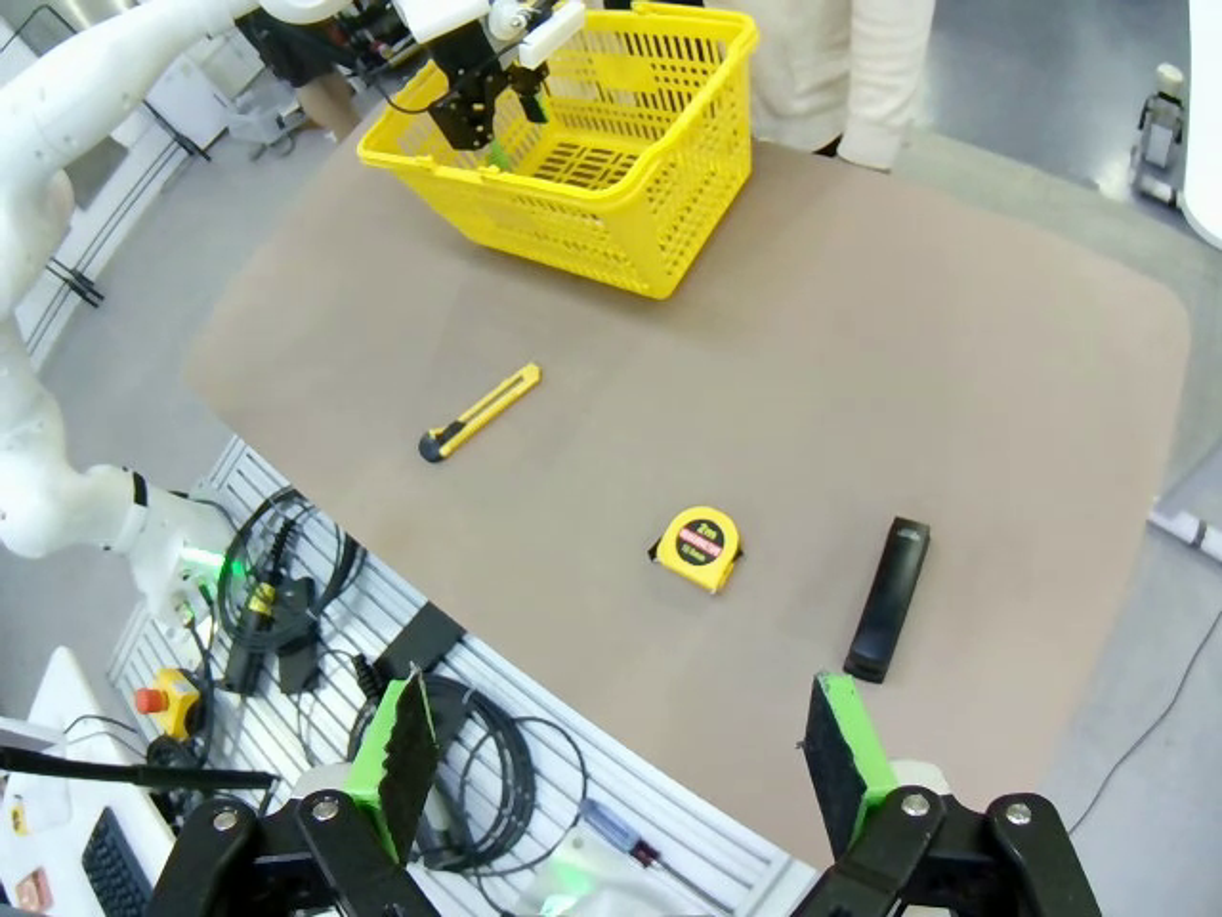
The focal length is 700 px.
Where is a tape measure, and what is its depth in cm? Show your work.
Pixel: (701, 545)
Endpoints: (683, 576), (718, 511)
Size in the image = sqrt((718 - 683)^2 + (576 - 511)^2) = 74 px
Physical size ≈ 5.8 cm
Depth = focal length * physical size / size in the image = 700 * 5.8 / 74 = 54.9 cm
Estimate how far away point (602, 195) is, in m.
0.480
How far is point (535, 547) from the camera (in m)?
0.606
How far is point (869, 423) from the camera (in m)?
0.549
